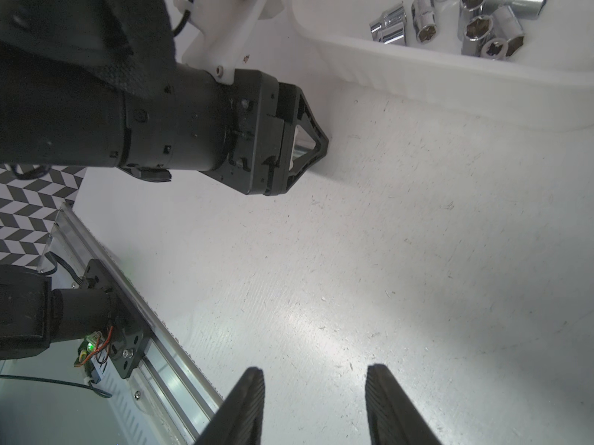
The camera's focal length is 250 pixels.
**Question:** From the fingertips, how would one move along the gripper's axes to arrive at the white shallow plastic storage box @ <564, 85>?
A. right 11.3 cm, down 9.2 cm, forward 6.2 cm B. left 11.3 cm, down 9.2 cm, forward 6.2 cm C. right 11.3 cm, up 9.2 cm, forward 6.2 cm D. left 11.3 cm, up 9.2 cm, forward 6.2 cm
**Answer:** C. right 11.3 cm, up 9.2 cm, forward 6.2 cm

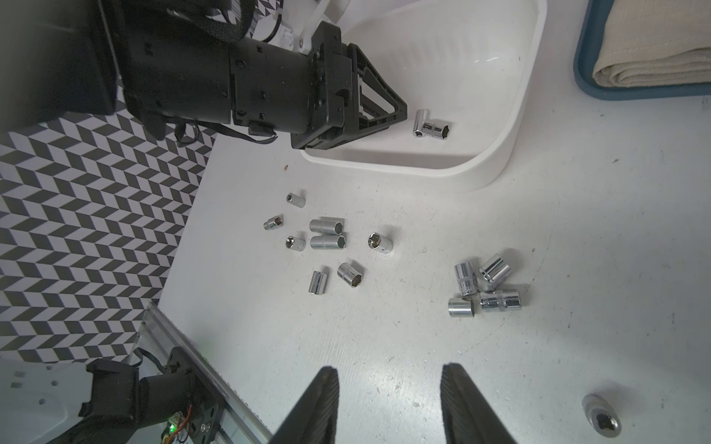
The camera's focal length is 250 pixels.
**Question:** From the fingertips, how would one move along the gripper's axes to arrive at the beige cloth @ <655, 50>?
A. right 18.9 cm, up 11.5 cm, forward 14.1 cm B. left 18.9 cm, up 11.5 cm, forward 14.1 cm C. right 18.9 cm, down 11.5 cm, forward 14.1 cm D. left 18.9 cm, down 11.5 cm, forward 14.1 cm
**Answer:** A. right 18.9 cm, up 11.5 cm, forward 14.1 cm

